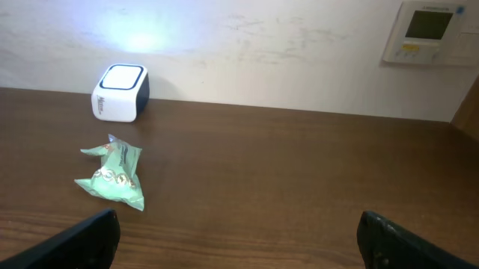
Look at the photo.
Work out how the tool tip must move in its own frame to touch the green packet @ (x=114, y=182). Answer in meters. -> It's 0.153 m left, 0.108 m down and 0.173 m forward in the gripper's frame.
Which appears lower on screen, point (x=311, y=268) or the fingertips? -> In the picture, point (x=311, y=268) appears lower than the fingertips.
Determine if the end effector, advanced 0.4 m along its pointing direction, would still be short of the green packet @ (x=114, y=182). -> nope
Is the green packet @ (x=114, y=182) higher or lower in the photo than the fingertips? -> The green packet @ (x=114, y=182) is higher in the photo.
